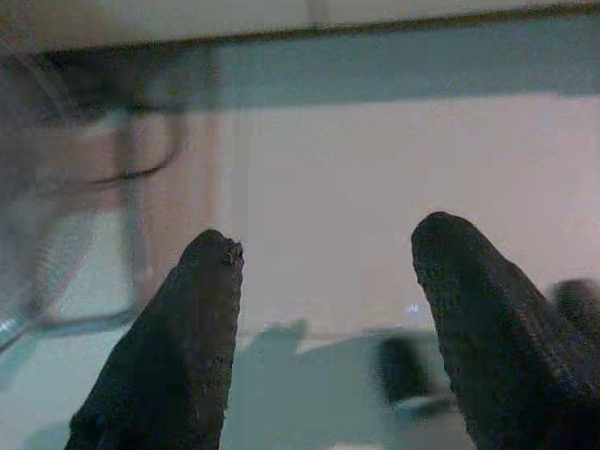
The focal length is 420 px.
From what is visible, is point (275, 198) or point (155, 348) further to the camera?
point (275, 198)

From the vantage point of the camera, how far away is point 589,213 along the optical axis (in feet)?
2.022

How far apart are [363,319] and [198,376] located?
1.946ft

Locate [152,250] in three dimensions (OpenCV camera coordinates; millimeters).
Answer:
(-245, 43, 689)

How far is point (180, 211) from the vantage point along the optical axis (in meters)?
0.699

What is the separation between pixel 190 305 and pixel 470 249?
5.5 cm

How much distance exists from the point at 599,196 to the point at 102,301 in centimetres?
79.5

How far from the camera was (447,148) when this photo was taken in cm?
65.9

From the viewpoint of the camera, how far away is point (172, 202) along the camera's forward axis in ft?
2.306

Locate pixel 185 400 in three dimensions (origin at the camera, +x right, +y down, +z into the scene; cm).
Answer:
(-1.8, 2.8, 6.5)

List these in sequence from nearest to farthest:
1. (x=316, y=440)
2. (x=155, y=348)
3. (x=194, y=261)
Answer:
1. (x=155, y=348)
2. (x=194, y=261)
3. (x=316, y=440)

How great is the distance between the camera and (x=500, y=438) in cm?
6.7

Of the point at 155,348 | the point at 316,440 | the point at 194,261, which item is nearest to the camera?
the point at 155,348

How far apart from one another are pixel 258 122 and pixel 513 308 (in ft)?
2.227

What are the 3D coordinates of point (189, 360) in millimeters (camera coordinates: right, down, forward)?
(-18, 22, 68)

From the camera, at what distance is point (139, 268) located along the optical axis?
68.2 centimetres

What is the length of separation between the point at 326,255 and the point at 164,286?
585mm

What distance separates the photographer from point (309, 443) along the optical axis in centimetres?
62.6

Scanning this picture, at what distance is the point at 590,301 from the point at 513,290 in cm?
65.9

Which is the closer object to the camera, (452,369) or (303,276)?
(452,369)

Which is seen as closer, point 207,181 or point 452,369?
point 452,369

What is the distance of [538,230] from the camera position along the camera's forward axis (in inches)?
24.55

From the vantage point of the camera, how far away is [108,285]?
0.682 meters
